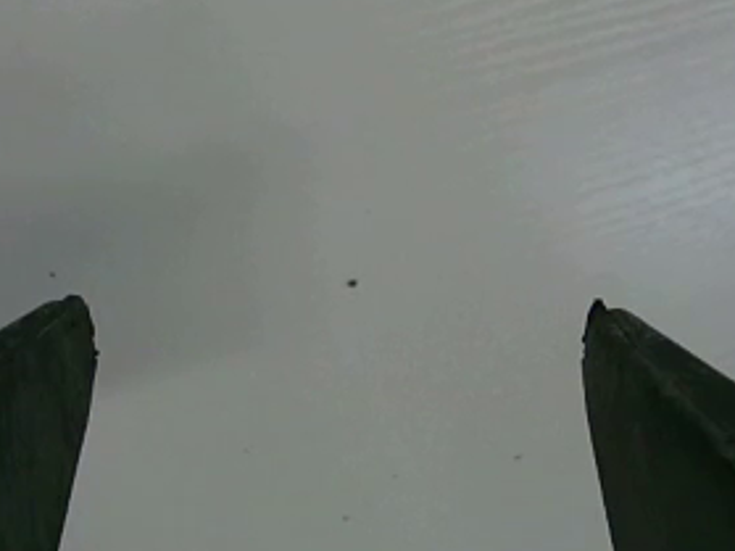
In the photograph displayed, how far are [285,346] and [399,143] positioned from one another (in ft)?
0.222

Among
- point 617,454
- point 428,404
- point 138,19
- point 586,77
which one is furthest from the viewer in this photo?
point 428,404

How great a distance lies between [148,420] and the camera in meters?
0.303

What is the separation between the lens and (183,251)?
0.284 m

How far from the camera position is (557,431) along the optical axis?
1.063 feet

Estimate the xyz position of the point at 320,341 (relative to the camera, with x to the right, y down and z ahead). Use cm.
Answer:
(-1.4, 1.9, 30.1)

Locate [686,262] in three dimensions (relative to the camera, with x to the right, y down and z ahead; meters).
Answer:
(0.095, -0.004, 0.307)

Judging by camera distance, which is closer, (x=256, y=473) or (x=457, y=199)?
(x=457, y=199)

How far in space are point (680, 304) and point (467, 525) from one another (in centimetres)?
9.7

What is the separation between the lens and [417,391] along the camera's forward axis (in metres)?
0.311

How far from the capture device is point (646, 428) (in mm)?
119

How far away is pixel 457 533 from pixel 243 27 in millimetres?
173

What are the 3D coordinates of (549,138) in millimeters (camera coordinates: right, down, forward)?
(51, -38, 286)

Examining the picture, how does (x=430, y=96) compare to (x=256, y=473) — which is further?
(x=256, y=473)

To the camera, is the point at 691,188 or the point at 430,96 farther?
the point at 691,188

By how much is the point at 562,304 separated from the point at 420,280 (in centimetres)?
4.4

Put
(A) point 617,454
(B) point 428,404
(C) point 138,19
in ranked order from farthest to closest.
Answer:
(B) point 428,404, (C) point 138,19, (A) point 617,454

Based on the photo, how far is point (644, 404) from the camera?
12.0cm

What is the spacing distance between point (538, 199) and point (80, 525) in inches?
6.54

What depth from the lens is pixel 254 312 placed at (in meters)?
0.294

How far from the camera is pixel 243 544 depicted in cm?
32.4

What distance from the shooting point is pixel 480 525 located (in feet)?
1.095

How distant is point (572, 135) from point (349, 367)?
0.093 meters
